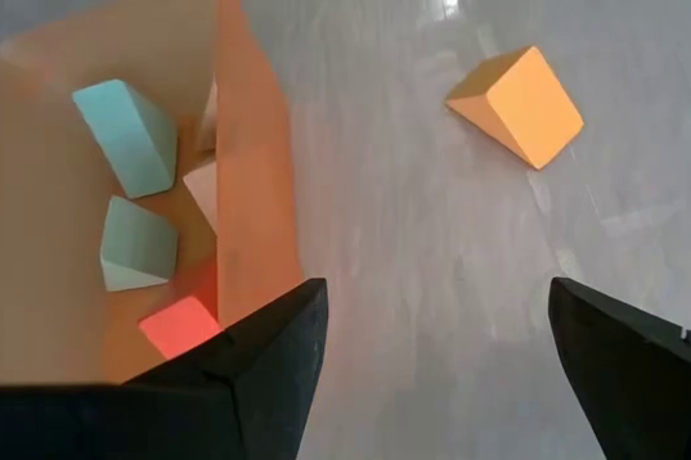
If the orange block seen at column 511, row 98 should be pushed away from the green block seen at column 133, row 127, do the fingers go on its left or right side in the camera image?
left
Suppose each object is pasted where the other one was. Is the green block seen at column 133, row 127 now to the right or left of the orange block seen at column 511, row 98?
right
